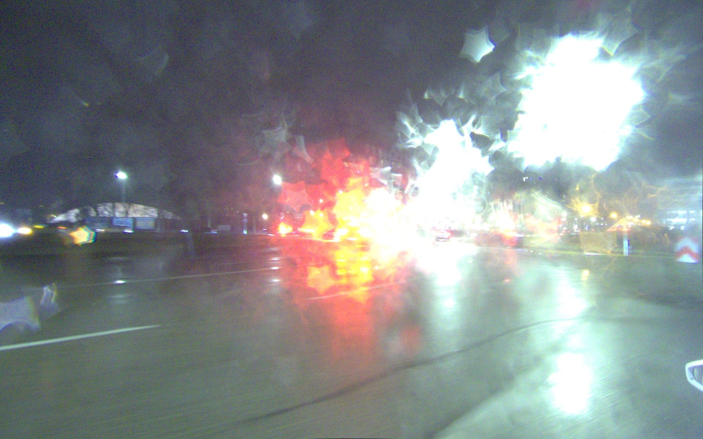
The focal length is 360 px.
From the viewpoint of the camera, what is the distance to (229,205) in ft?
228

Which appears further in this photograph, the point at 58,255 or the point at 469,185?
the point at 469,185

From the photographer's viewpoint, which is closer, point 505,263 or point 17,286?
point 17,286

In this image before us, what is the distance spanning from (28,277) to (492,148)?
44.6 meters

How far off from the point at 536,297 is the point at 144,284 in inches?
332

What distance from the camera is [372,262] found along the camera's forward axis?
1261 cm

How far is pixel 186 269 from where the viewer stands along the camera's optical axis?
1012 centimetres

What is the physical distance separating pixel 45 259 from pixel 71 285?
5.65 metres

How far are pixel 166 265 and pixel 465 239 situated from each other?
40.1m

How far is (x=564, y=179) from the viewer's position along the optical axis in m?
18.9

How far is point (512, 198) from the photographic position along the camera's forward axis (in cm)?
5393

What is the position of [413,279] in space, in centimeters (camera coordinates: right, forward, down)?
(154, 939, 143)

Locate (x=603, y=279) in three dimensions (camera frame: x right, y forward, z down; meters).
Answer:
(6.53, 9.42, 1.45)

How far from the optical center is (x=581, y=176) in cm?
1846

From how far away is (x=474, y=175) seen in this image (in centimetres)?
4545

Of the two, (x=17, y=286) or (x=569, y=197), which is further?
(x=569, y=197)

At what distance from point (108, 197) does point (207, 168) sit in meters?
21.6

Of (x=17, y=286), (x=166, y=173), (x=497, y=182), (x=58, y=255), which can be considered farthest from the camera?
(x=497, y=182)

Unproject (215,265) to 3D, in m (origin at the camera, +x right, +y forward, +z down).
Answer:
(-4.44, 11.52, 1.32)

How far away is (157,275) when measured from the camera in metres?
9.22

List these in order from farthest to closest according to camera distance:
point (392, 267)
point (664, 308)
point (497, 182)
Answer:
point (497, 182)
point (392, 267)
point (664, 308)

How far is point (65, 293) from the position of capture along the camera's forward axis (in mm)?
7004

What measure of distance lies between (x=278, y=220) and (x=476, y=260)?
1235 inches
